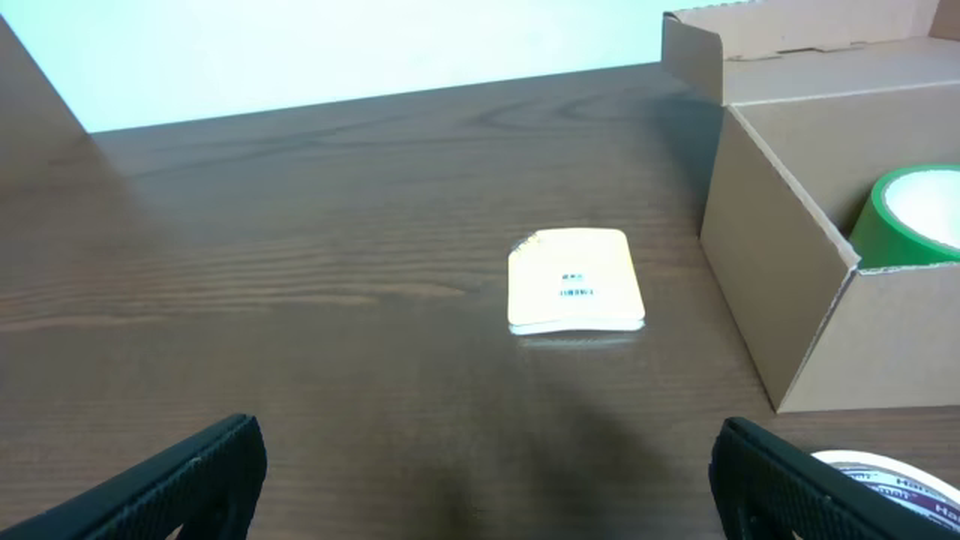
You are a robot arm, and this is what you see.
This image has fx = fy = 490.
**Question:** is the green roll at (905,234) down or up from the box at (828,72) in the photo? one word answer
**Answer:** down

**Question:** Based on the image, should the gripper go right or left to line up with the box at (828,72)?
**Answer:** right

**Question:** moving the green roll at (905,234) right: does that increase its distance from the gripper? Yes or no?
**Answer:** yes

